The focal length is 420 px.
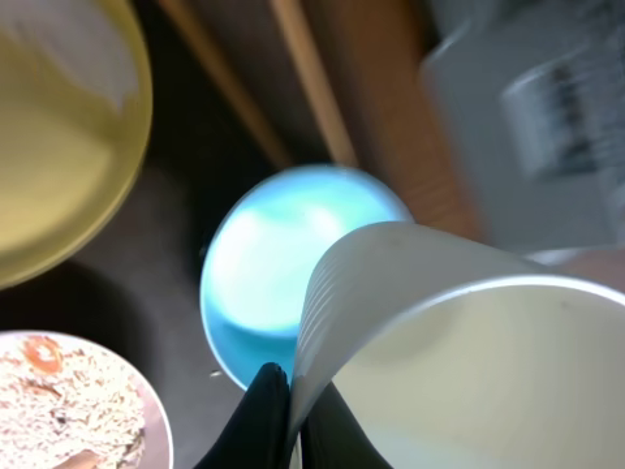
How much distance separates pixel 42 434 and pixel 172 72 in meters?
0.187

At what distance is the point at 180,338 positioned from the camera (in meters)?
0.224

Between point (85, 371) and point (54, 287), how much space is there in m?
0.044

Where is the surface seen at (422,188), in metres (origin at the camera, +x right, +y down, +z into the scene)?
(0.074, -0.032, 0.293)

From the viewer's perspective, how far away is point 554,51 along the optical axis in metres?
0.225

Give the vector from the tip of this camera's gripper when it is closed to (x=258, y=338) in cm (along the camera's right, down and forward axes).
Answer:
(-2.4, 2.5, 14.3)

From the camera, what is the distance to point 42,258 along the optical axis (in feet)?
0.608

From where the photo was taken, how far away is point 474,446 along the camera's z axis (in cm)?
12.9

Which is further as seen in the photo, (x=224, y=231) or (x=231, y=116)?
(x=231, y=116)

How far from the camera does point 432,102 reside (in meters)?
0.295

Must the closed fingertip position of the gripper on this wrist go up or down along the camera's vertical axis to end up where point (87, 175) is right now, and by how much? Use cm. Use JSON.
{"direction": "up", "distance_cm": 6.3}

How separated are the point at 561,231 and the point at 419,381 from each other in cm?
17.6

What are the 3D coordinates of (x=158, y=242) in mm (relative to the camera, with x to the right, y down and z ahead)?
(-81, 4, 218)

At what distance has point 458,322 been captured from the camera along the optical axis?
14.7cm

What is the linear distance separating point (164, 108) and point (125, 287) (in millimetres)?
95

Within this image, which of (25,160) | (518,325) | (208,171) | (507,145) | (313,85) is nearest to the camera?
(518,325)

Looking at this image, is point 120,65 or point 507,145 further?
point 507,145

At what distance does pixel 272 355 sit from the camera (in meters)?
0.232

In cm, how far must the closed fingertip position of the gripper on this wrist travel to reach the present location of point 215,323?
11.3

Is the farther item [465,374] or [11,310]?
[11,310]

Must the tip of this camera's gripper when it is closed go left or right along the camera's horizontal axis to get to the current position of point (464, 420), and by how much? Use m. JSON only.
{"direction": "right", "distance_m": 0.054}

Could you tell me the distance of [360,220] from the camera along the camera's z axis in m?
0.247

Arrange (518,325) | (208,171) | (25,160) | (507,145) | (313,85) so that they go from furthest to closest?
(507,145) > (313,85) > (208,171) > (25,160) > (518,325)

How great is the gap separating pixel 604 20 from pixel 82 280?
11.20 inches

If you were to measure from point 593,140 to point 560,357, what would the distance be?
0.159m

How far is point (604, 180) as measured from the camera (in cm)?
23.5

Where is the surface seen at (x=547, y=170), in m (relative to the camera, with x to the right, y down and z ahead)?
(0.140, -0.038, 0.260)
